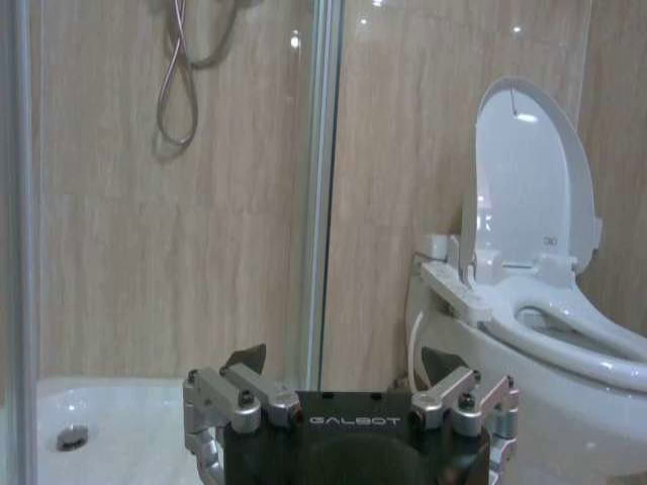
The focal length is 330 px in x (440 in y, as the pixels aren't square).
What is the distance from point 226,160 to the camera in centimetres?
107.9

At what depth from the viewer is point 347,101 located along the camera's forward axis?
3.795ft

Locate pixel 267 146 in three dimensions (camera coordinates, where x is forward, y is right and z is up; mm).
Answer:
(1104, -212, 250)

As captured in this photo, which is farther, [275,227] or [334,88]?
[275,227]

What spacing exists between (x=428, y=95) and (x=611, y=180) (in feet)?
2.307

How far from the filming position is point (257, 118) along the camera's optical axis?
1.094 m

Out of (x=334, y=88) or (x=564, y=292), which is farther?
(x=564, y=292)

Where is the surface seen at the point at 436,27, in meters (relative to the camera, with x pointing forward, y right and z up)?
(1.214, 0.387, 0.601)

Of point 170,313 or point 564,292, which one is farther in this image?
point 170,313

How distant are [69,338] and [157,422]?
1.138 ft

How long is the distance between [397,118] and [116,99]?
3.013 ft

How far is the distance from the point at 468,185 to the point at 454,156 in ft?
1.104

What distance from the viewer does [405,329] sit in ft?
4.025

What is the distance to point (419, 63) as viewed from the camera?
1.205 meters

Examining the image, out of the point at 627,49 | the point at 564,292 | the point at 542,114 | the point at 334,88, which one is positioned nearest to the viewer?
the point at 334,88

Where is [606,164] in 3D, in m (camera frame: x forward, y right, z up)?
(1.230, 1.020, 0.227)

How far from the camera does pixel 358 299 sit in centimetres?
119.1

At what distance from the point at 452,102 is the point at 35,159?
135.3 centimetres

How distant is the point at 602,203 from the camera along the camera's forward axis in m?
1.231

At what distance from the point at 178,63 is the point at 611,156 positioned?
153.0 cm

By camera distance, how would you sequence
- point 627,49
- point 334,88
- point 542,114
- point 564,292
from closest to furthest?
point 334,88 → point 564,292 → point 542,114 → point 627,49

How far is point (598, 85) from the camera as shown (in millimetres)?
1288

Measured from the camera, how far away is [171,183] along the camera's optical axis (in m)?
1.046
